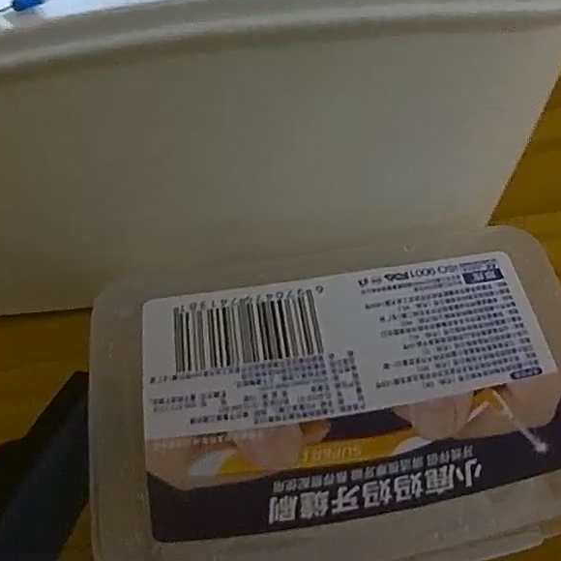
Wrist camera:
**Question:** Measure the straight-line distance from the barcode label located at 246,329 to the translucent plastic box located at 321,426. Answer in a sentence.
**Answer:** Taking depth into account, the barcode label located at 246,329 and the translucent plastic box located at 321,426 are 0.022 meters apart.

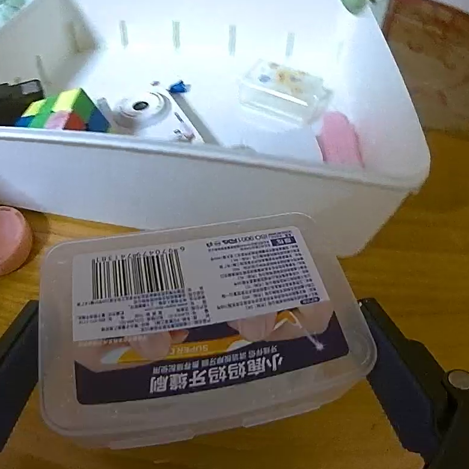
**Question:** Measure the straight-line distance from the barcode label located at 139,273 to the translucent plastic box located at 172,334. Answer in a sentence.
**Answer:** Taking depth into account, the barcode label located at 139,273 and the translucent plastic box located at 172,334 are 0.020 meters apart.

